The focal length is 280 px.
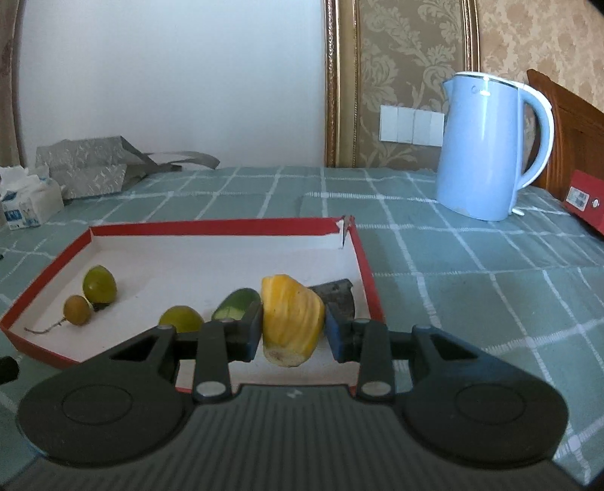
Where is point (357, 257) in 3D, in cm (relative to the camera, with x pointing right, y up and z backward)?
(5.4, -1.4, -23.8)

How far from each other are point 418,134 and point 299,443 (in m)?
0.712

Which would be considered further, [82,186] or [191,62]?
[191,62]

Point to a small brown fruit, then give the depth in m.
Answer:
[77, 310], 0.182 m

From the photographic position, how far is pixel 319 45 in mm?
598

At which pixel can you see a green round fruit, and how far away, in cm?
[99,283], 20.1 cm

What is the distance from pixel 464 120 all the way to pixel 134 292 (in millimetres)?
491

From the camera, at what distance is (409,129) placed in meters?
0.608

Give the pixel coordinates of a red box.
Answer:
(587, 196)

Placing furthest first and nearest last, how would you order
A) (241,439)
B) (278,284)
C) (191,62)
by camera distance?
(191,62) > (278,284) > (241,439)

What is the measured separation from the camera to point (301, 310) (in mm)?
130

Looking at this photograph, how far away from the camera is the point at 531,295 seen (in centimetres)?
21.4

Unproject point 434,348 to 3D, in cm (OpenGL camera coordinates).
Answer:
(4.1, -3.1, -7.1)

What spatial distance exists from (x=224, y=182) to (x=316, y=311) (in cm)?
42.7

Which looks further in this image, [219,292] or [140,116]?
[140,116]

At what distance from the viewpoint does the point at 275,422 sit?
0.153 feet

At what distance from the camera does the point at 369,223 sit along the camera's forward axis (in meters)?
0.359

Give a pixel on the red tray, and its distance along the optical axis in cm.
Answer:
(211, 226), 29.2 cm

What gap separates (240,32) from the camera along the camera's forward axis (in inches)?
22.97

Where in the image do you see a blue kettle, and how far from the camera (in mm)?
[491,147], 334 mm

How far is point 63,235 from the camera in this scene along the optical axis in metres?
0.343

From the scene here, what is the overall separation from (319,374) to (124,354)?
0.425ft
